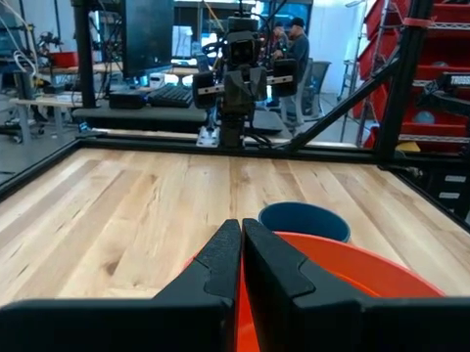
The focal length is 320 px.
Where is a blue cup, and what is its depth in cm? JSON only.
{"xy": [287, 216], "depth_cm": 31.5}
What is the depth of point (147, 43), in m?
1.126
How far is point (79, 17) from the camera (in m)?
1.052
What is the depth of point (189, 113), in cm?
113.9
